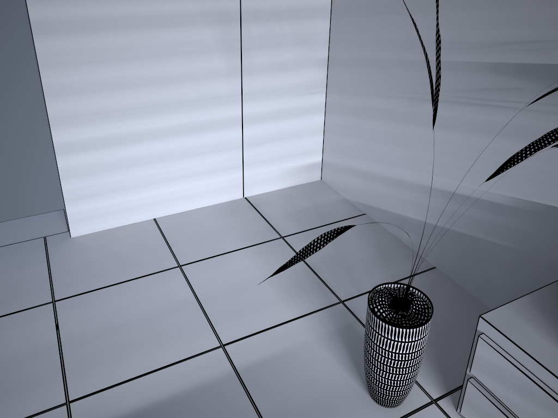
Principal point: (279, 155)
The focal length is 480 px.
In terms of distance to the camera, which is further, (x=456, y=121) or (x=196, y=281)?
(x=196, y=281)

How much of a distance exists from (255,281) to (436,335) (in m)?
0.87

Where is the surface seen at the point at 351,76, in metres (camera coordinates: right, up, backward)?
(0.44, 0.48, -2.89)

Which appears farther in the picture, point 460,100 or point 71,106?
point 71,106

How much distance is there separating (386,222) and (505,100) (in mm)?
1111

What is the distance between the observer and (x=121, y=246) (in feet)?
8.71

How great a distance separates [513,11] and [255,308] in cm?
167

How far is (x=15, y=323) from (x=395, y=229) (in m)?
1.97

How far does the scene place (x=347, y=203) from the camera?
3.13m

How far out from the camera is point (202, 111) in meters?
2.81

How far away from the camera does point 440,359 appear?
197 centimetres

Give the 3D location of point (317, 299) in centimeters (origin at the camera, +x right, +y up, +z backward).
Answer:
(18, -68, -229)

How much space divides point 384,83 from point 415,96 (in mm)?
248

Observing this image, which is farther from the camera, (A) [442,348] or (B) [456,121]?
(B) [456,121]

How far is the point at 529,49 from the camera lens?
1.84 m

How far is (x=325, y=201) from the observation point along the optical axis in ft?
10.3

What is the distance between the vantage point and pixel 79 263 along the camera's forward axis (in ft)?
8.24

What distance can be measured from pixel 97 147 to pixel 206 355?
1.27 meters

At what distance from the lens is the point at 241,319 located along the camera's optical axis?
2.15 metres

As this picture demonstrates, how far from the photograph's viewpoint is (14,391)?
5.89ft

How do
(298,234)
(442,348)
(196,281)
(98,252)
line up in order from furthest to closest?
(298,234) → (98,252) → (196,281) → (442,348)

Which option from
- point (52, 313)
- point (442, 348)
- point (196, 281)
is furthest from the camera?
point (196, 281)

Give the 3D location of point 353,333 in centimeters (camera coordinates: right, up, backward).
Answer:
(33, -77, -209)
